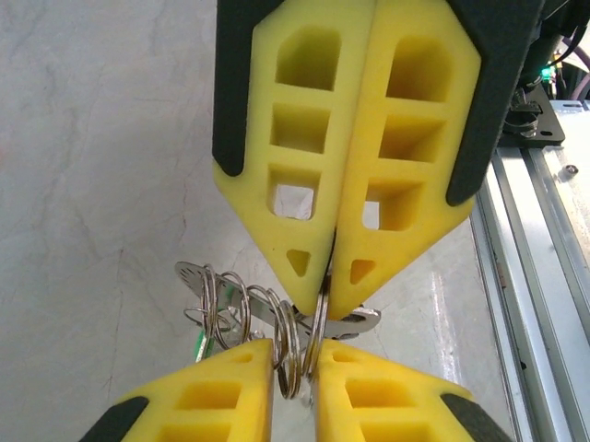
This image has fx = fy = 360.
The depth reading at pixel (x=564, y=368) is 23.3 cm.
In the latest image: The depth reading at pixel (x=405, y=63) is 6.8 cm.
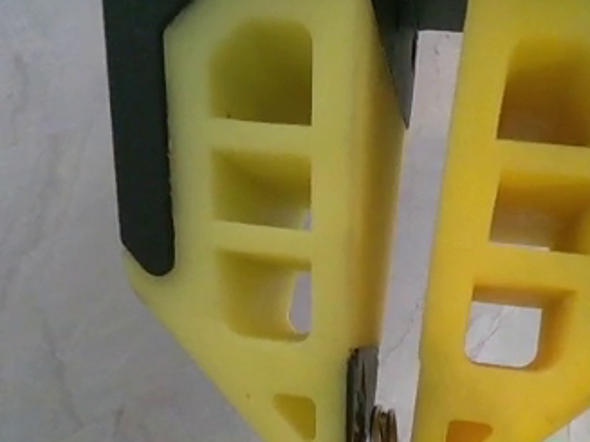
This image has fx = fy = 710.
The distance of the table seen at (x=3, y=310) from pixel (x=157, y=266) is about 30.7 cm.
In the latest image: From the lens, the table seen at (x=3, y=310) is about 35.8 cm away.
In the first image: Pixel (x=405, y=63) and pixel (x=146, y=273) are 25.7 cm apart.
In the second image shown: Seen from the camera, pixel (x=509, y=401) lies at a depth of 7.3 cm.
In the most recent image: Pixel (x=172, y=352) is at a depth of 32.4 cm.
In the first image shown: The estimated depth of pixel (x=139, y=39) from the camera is 45.8 cm.
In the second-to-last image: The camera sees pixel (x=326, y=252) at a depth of 7.4 cm.
